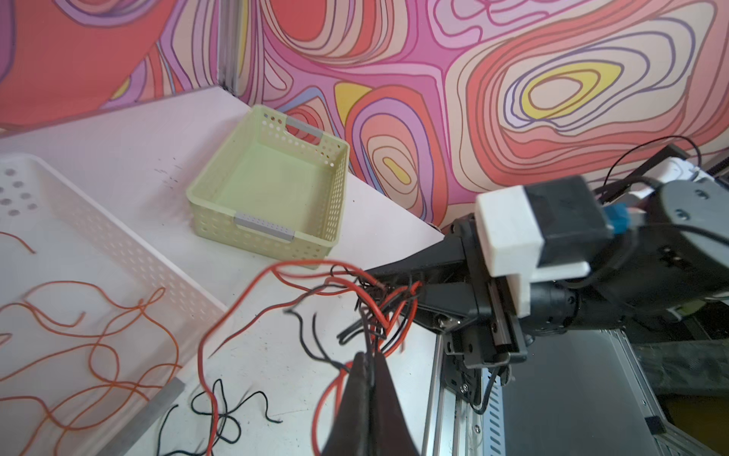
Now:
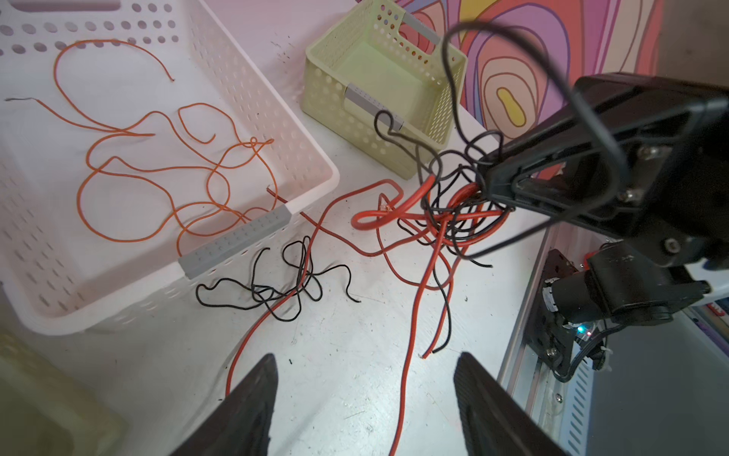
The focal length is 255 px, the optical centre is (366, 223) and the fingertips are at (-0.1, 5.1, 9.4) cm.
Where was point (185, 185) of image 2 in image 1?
[61, 375]
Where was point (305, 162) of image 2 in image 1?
[200, 306]
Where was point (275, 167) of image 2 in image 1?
[168, 315]
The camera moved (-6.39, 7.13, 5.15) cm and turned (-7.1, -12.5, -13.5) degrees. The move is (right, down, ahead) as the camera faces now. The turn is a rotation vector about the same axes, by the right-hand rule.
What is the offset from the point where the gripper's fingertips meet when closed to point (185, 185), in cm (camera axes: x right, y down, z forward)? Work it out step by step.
In image 1: (61, 375)
Lens distortion: small, but non-square pixels can throw off triangulation
Depth by eye ≈ 26.2 cm
Right of the camera ≈ -18.7 cm
Down from the camera ≈ -3.7 cm
From the fingertips = (right, down, depth) - fingertips = (-18.7, -3.7, 26.2) - (-0.1, 5.1, 9.4) = (-18.6, -8.8, 16.8) cm
Is that point where the fingertips would close? no
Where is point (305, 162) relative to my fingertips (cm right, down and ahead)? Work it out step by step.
In image 1: (200, 306)
Lens distortion: small, but non-square pixels can throw off triangulation
Depth by eye ≈ 26.9 cm
Right of the camera ≈ -6.4 cm
Down from the camera ≈ -6.0 cm
From the fingertips = (right, down, depth) - fingertips = (-6.4, -6.0, 26.9) - (-0.1, 5.1, 9.4) = (-6.3, -11.1, 17.5) cm
Is that point where the fingertips would close? no
